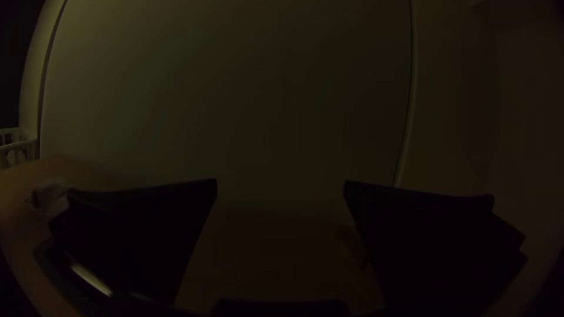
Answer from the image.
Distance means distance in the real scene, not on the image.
1. For the log: distance between the spot at x=428, y=159 and the spot at x=232, y=71?
0.722 metres
2. From where this photo was taken, how far away is the spot at x=189, y=132?
0.578 metres
3. What's the depth of the spot at x=232, y=71 in this frame?
0.571 metres
4. Camera distance of the spot at x=356, y=121?
0.623 metres
5. How much farther from the viewer is the spot at x=428, y=159 than the spot at x=192, y=289?
0.335 metres
6. Depth estimate for the spot at x=435, y=55, please.
0.544 metres
7. If I'm looking through this camera, how far away is the spot at x=271, y=182?
0.617 metres
